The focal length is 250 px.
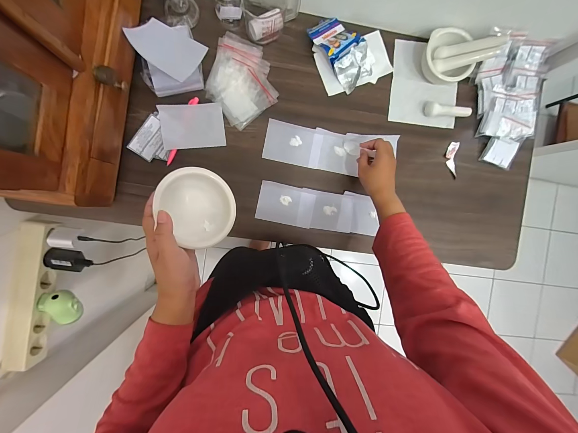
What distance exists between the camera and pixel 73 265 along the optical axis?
1.666ft

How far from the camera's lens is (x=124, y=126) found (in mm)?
443

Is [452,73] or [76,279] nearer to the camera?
[452,73]

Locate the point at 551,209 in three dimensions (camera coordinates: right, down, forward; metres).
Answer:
(1.462, -0.041, 1.402)

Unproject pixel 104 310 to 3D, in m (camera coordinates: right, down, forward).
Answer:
(-0.565, 0.287, 0.770)

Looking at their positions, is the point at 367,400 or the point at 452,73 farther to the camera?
the point at 452,73

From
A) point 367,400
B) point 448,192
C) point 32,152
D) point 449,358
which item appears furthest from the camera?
point 448,192

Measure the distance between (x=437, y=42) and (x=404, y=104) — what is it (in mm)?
118

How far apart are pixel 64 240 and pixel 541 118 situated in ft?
7.170

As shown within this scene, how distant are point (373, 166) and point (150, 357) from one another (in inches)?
16.06

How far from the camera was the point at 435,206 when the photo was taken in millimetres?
533

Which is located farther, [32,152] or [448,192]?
[448,192]

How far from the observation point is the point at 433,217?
0.535 metres

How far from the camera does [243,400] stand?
19.1cm

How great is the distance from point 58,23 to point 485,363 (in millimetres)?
592

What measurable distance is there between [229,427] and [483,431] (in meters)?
0.186

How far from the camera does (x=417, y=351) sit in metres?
0.295

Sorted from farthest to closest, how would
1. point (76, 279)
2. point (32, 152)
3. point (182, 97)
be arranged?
point (76, 279)
point (182, 97)
point (32, 152)

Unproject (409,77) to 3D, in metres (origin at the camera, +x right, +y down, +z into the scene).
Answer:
(0.241, -0.280, 0.505)

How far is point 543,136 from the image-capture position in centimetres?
138.9

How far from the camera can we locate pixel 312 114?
49.5 cm

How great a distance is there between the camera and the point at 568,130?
1227 mm

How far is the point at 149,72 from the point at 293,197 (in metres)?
0.339
